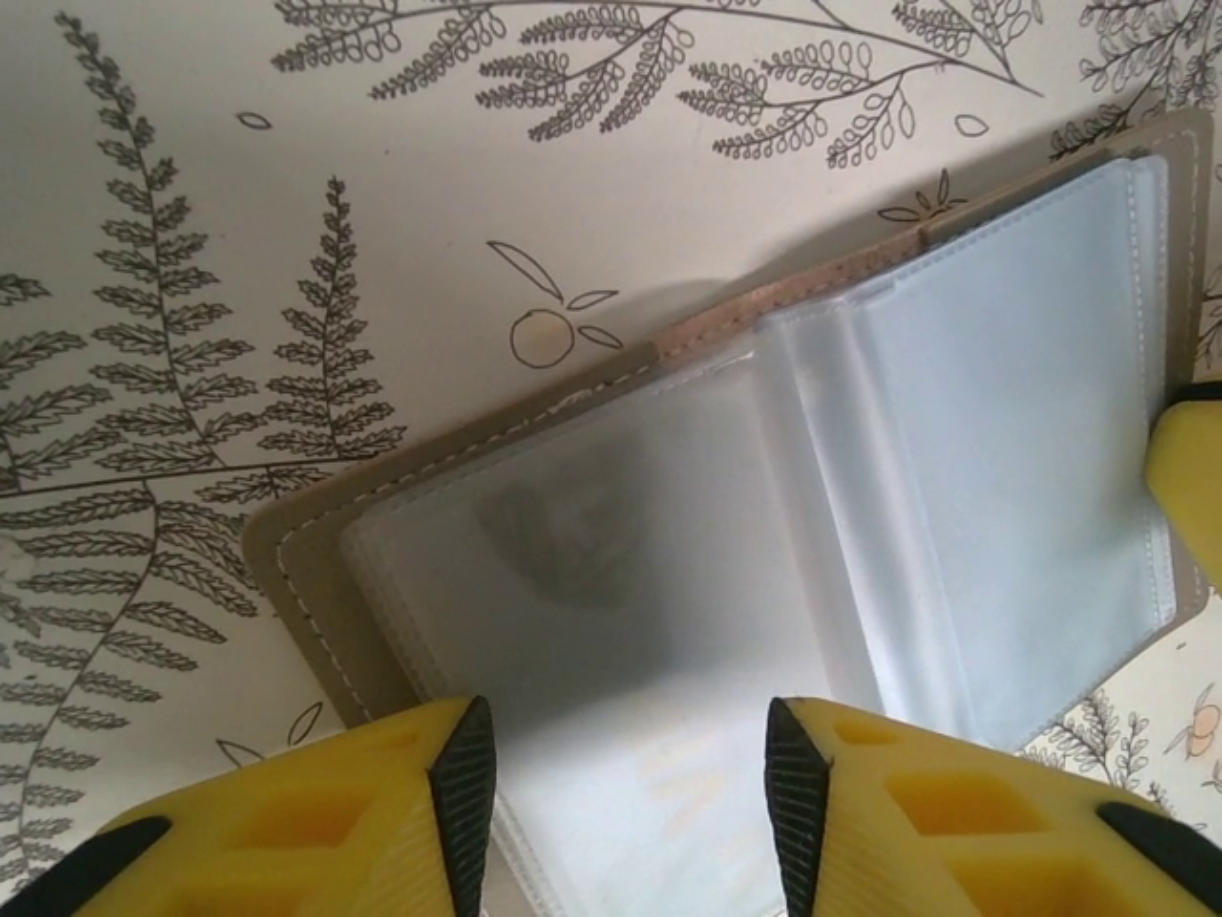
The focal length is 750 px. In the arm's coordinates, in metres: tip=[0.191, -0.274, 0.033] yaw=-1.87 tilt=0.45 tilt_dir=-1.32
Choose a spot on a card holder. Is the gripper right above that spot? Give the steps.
Card holder: at (881, 507)
Going straight down, the gripper lands at: (589, 674)
Gap right in the image ≈ 0.047 m
Gap up in the image ≈ 0.020 m
Image right, in the arm's axes = (cos(yaw), sin(yaw)) = (cos(-1.87), sin(-1.87)) = (-0.295, -0.956)
Image up, in the arm's axes = (-sin(yaw), cos(yaw)) = (0.956, -0.295)
Move = gap right × image right + gap up × image up = 0.047 × (-0.295, -0.956) + 0.020 × (0.956, -0.295) = (0.005, -0.051) m
Target = tip + move = (0.191, -0.274) + (0.005, -0.051) = (0.196, -0.325) m
Distance to move = √(0.005² + (-0.051)²) = 0.051 m
Lined up (within 0.02 m)? 0.051 ≥ 0.02, so no
